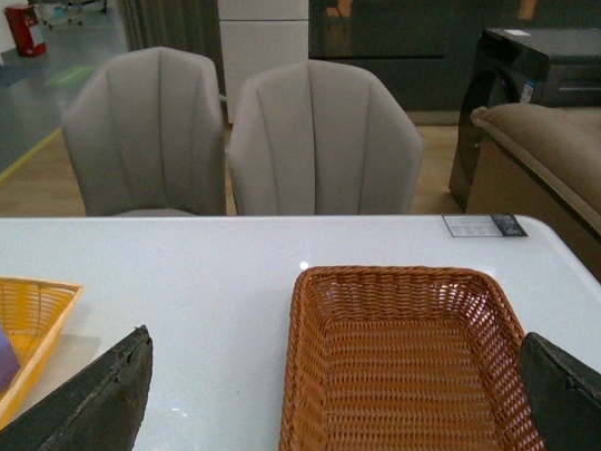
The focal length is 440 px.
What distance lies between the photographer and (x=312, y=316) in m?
0.550

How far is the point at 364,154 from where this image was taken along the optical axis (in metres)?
1.069

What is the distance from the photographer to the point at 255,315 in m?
0.593

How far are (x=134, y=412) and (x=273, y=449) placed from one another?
1.265ft

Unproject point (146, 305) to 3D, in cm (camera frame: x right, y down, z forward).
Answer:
(-21.3, 11.1, 60.8)

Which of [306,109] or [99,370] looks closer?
[99,370]

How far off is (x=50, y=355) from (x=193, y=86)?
80.2 centimetres

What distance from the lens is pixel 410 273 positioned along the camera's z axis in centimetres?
57.2

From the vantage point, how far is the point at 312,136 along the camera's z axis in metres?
1.070

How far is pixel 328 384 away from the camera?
49.4 cm

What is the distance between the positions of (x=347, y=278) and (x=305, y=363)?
13.9 centimetres

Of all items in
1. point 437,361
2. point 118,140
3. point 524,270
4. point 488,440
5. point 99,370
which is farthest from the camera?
point 118,140

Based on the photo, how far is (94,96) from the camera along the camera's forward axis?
118.6cm

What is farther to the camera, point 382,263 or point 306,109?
point 306,109

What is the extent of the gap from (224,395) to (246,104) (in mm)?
717

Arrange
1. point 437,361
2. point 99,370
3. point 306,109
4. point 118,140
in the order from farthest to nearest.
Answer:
point 118,140, point 306,109, point 437,361, point 99,370

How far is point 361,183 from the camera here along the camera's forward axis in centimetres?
109.5

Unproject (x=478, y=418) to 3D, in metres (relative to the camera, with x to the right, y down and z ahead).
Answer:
(0.189, 0.205, 0.460)

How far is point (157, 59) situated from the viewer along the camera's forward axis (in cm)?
116.6

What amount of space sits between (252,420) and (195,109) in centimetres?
88.5

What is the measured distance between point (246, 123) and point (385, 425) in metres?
0.750

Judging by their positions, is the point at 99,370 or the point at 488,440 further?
the point at 488,440

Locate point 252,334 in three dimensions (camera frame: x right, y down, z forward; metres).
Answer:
(-0.062, 0.140, 0.563)
